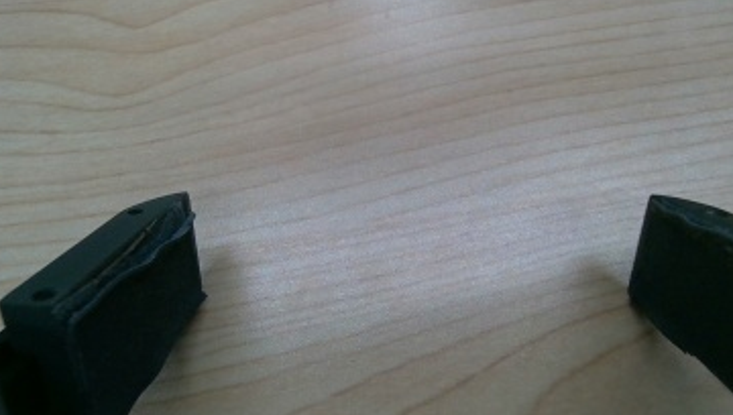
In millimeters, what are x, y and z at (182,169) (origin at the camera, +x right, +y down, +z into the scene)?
(-46, -9, 110)

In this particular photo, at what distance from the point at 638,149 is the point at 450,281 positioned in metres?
0.060

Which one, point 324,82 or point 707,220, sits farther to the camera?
point 324,82

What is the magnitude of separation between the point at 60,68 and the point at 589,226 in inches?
5.77

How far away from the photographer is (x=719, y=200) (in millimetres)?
105

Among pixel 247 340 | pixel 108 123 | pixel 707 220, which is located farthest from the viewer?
pixel 108 123

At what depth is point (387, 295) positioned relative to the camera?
97 mm

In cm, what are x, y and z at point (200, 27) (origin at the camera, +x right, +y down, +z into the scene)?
(-4.9, -5.3, 12.9)

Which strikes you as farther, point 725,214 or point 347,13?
point 347,13

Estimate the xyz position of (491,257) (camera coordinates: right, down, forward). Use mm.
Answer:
(28, 11, 100)

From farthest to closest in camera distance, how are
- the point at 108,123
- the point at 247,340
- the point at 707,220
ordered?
the point at 108,123, the point at 247,340, the point at 707,220

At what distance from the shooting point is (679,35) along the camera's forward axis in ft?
0.411

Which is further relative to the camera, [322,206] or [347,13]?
[347,13]

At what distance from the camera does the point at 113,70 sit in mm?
123

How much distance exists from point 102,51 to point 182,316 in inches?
3.53

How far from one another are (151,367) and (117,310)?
1.4 centimetres

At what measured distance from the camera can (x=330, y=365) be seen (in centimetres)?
9.1

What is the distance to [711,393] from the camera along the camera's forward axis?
87 millimetres

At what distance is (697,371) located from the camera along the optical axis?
0.292 ft

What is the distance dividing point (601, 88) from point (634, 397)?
0.254 ft

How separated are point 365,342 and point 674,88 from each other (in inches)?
4.19

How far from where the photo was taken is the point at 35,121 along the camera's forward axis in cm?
11.7

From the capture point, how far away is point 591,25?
12.7 cm
